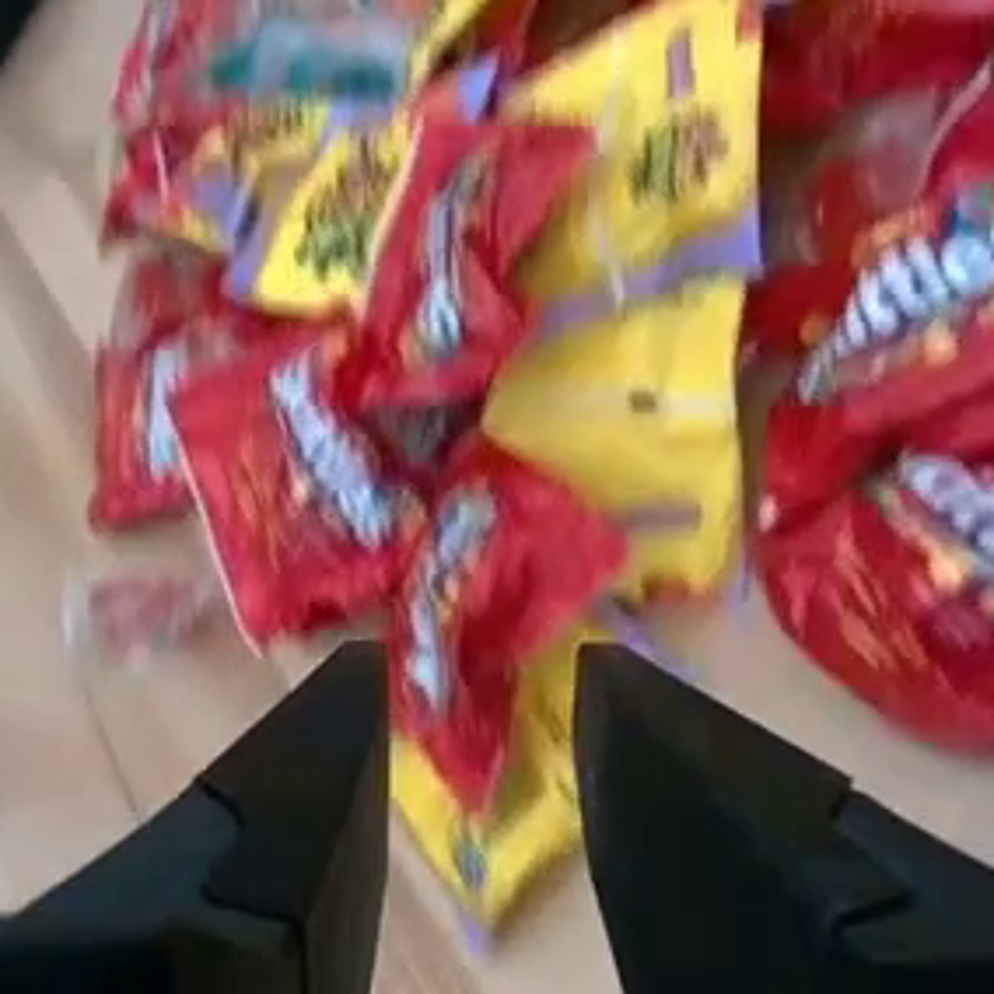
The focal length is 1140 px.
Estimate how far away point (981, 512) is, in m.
0.20
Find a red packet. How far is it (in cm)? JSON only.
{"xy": [985, 593], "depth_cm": 19.6}
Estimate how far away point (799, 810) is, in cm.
7.2
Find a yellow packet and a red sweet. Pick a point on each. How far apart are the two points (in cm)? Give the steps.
Yellow packet: at (649, 229), depth ~ 24.8 cm
Red sweet: at (519, 551), depth ~ 25.4 cm
Offset across the image ~ 7.6 cm
Depth offset = 25.4 - 24.8 = 0.6 cm
Total distance = sqrt(offset across the image**2 + depth offset**2) = sqrt(7.6**2 + 0.6**2) = 7.6 cm
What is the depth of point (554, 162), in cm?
25.9
